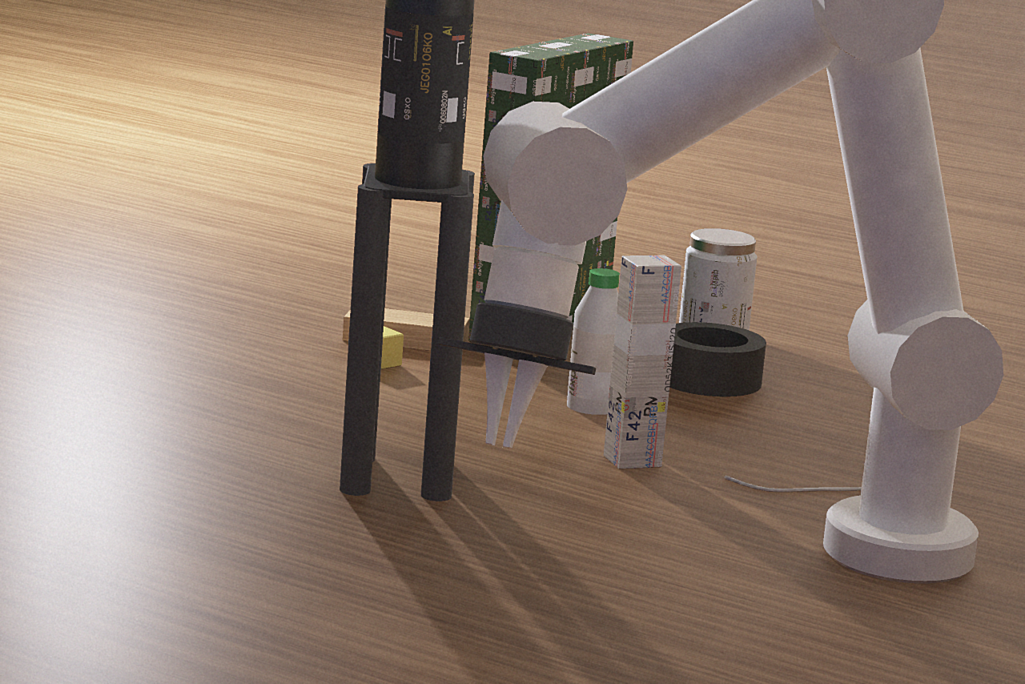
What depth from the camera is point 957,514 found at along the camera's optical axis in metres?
2.083

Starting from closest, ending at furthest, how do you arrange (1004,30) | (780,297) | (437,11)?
1. (437,11)
2. (780,297)
3. (1004,30)

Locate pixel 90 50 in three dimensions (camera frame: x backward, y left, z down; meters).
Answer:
(-4.198, 0.742, -0.511)

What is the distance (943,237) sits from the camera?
1.962m

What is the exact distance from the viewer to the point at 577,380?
2.393 metres

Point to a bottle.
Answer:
(594, 343)

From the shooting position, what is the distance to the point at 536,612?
188.8 cm

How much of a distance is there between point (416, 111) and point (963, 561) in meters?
0.601

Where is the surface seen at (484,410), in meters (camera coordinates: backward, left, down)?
(-2.380, 0.028, 0.068)

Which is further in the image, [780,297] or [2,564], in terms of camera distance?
[780,297]

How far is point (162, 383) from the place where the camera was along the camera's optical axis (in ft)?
7.825

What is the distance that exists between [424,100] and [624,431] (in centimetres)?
39.2

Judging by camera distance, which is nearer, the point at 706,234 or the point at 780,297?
the point at 706,234

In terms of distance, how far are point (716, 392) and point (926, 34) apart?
680 millimetres

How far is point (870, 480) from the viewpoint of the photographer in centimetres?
203.7

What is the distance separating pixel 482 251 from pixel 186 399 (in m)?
0.404

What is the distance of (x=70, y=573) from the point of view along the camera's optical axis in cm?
189.0

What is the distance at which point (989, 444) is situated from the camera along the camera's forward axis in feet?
7.879
